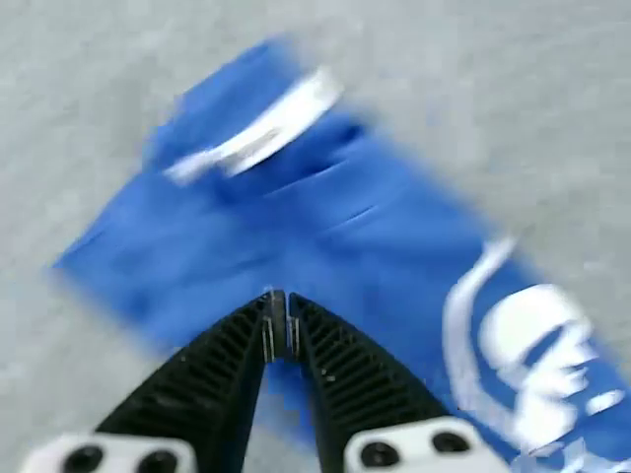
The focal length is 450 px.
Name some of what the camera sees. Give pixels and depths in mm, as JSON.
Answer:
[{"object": "blue shirt", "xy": [375, 246], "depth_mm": 151}]

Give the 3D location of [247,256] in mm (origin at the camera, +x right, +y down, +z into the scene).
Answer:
(-18, 9, 149)

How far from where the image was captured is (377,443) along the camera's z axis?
7.4 centimetres

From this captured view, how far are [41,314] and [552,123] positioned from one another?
0.687 feet

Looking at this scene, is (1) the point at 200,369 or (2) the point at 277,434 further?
(2) the point at 277,434

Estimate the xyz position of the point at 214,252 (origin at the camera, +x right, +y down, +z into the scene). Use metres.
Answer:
(-0.029, 0.007, 0.148)

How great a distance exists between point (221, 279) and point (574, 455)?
0.143m

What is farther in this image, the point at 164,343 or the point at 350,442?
the point at 164,343

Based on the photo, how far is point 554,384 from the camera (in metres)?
0.164

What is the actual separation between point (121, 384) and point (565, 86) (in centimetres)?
20.9

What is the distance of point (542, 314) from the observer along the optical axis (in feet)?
0.538

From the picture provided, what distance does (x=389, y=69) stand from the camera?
17.1cm

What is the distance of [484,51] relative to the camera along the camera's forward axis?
0.572ft

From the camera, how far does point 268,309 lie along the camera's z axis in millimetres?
125

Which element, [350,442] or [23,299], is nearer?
[350,442]

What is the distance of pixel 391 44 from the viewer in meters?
0.170

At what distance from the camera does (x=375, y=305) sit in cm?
15.1

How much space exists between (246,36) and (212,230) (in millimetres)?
73
